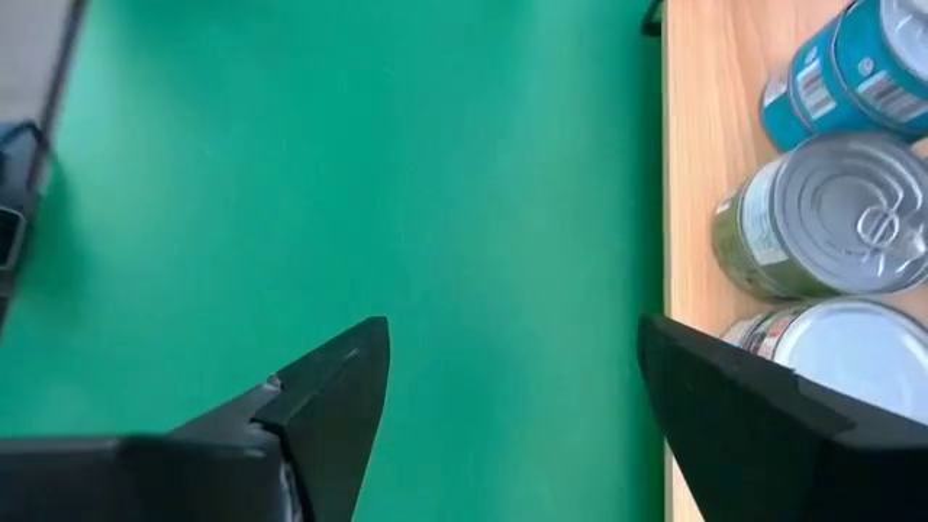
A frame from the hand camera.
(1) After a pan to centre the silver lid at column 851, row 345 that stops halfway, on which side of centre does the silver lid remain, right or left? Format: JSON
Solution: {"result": "right"}
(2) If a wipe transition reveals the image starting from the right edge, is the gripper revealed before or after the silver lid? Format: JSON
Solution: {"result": "after"}
